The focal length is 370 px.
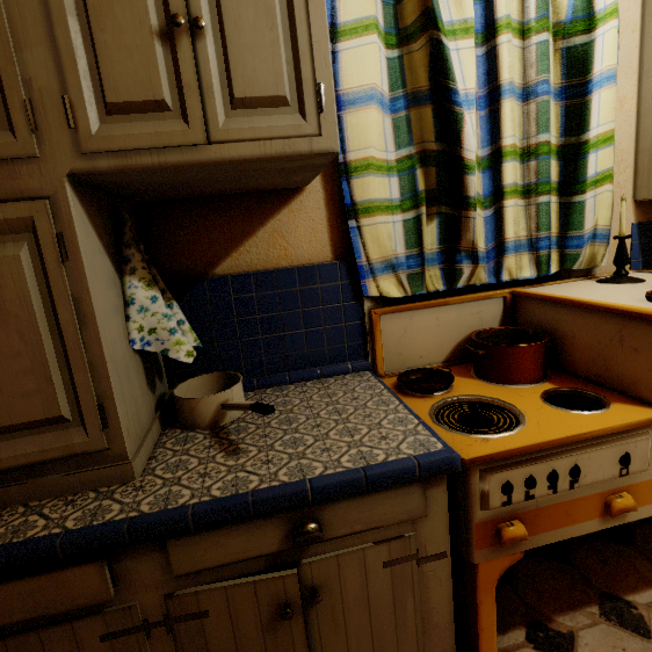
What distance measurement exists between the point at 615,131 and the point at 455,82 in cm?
84

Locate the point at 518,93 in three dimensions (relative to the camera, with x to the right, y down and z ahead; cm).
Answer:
(73, -89, 141)

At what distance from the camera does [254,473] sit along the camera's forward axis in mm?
903

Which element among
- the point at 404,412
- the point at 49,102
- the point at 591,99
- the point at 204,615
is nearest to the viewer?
the point at 49,102

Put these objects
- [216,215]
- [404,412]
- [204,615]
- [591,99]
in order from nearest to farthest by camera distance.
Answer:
[204,615] < [404,412] < [216,215] < [591,99]

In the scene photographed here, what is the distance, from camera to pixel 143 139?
2.56 feet

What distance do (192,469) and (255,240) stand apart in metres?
0.80

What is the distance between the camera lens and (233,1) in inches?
30.3

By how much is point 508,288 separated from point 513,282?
0.03 m

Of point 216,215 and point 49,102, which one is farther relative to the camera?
point 216,215

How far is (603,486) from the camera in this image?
3.59 ft

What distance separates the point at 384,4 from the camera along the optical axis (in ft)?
4.11

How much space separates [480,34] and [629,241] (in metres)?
1.11

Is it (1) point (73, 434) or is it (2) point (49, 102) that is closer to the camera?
(2) point (49, 102)

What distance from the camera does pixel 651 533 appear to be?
162 centimetres

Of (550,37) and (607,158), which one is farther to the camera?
(607,158)

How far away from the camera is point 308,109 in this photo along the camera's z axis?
0.85 metres

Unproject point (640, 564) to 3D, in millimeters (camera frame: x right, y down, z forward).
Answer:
(1196, 905, 1491)

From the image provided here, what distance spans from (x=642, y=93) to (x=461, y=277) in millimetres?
1113

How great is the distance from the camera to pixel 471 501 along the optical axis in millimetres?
1011

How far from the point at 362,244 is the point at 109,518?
3.60ft

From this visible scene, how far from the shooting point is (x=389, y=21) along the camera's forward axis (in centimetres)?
128

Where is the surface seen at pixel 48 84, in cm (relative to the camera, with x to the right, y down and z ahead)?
(-58, -50, 73)
